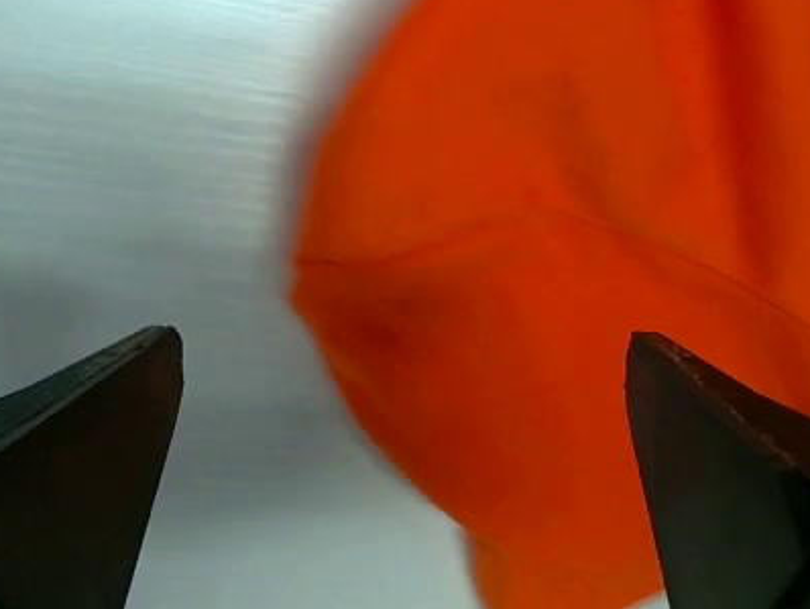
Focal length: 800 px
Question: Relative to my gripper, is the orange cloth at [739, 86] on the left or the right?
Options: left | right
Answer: right

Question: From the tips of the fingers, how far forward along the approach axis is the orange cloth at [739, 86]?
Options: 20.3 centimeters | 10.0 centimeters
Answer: 10.0 centimeters

